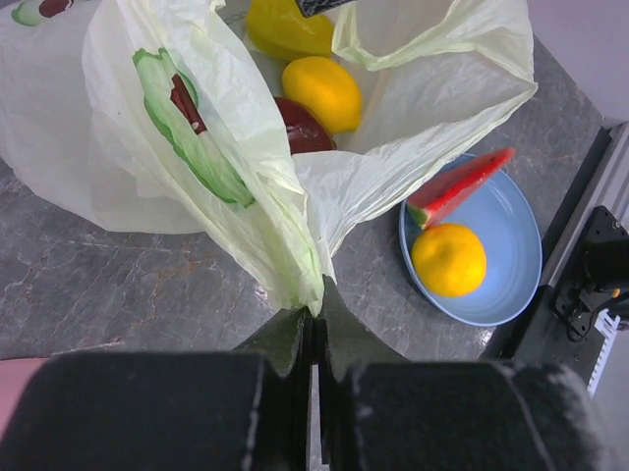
Given the spot at column 17, row 386 and the spot at column 431, row 213, the farther one from the lens is the spot at column 431, row 213.
Between the spot at column 451, row 234 and the spot at column 378, row 368, the one that comes first in depth is the spot at column 378, row 368.
The distance from the camera to the spot at column 202, row 335 is thirteen inches.
From the lens, the spot at column 311, row 20 is about fifteen inches away.
The distance separating the spot at column 431, row 213 and the spot at column 588, row 132 is roughly seventeen inches.
From where the picture was taken, the spot at column 588, row 132 is about twenty-four inches away.
